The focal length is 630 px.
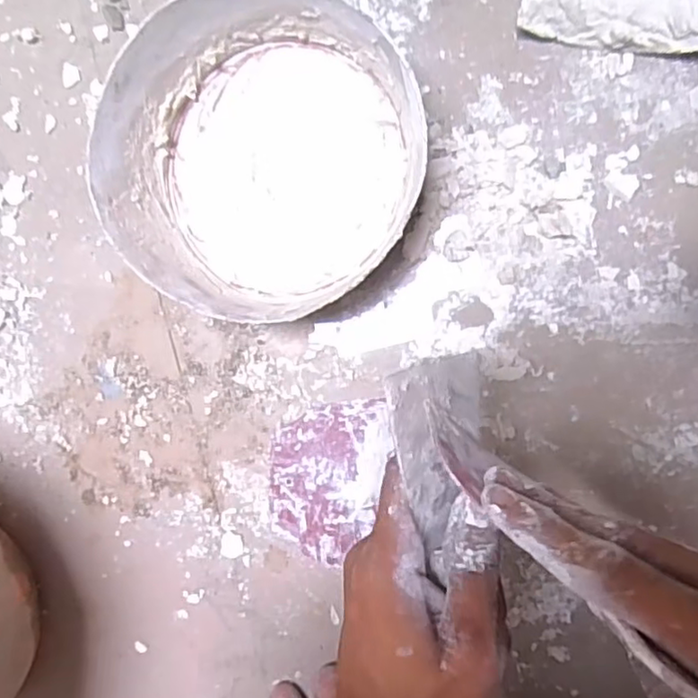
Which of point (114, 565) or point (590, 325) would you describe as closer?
point (590, 325)

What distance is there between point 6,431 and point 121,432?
88 mm

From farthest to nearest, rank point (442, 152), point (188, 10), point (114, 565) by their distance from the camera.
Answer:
point (114, 565) → point (442, 152) → point (188, 10)

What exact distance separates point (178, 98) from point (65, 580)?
0.342 m

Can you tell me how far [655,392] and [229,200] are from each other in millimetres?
295

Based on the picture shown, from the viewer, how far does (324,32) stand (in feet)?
1.249

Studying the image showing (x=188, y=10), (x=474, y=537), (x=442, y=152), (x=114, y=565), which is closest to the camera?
(x=474, y=537)

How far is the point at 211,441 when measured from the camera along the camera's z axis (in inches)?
17.02

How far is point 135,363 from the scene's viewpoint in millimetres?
439

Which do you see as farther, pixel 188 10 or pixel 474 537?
pixel 188 10

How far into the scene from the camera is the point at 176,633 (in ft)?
1.441

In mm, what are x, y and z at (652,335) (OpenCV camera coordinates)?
(184, -8, 384)

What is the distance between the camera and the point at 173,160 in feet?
1.389

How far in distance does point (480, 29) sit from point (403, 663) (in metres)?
0.359

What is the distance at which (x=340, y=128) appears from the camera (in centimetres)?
40.0

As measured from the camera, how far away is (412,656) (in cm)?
23.6

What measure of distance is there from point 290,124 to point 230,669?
0.367m

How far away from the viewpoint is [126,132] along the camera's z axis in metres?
0.390

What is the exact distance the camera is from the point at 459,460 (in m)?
0.252

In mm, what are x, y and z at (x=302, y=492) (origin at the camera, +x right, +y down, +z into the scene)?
(-30, 95, 418)

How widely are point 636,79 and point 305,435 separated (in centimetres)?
29.8

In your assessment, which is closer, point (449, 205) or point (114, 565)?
point (449, 205)

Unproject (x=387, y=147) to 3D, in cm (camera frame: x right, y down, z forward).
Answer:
(2.4, -12.5, 39.5)
